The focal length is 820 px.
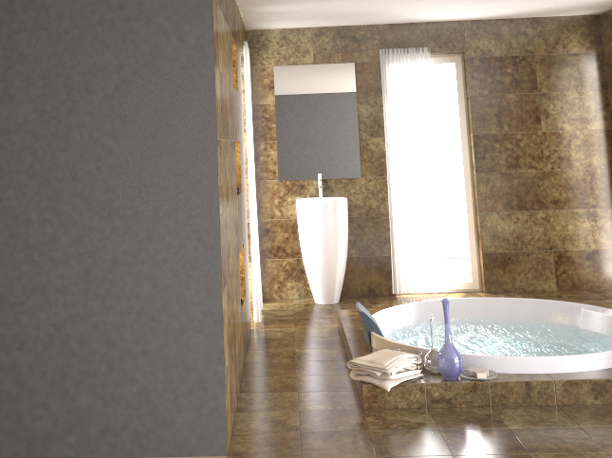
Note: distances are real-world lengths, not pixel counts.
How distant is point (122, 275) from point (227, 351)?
0.64 m

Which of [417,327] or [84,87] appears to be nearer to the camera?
[84,87]

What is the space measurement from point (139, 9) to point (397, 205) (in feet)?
14.2

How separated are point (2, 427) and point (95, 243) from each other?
93cm

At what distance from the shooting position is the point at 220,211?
4021 mm

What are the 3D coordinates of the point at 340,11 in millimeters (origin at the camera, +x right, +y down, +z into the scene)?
(307, -1811, 6819)

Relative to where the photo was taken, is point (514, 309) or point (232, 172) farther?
point (514, 309)

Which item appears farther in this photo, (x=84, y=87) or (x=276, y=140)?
(x=276, y=140)

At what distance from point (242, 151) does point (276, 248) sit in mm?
1774

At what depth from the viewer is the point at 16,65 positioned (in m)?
3.88

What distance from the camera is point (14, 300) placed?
3.99 metres

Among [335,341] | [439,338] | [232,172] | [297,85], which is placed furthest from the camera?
[297,85]

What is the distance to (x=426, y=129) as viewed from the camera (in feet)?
25.4

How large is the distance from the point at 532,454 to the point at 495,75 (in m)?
4.46

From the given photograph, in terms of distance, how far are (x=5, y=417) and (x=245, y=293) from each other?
228 cm

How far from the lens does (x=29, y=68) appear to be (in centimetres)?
389

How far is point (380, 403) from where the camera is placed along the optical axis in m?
4.71

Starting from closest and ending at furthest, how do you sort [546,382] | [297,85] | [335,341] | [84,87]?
[84,87] → [546,382] → [335,341] → [297,85]

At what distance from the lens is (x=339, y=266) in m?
7.51

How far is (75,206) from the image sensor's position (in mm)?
3957

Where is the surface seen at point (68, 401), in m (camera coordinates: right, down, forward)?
(-1.10, 0.78, 4.04)

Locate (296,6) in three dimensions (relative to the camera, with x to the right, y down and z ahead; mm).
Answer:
(-61, -1758, 6424)

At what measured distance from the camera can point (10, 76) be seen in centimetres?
389
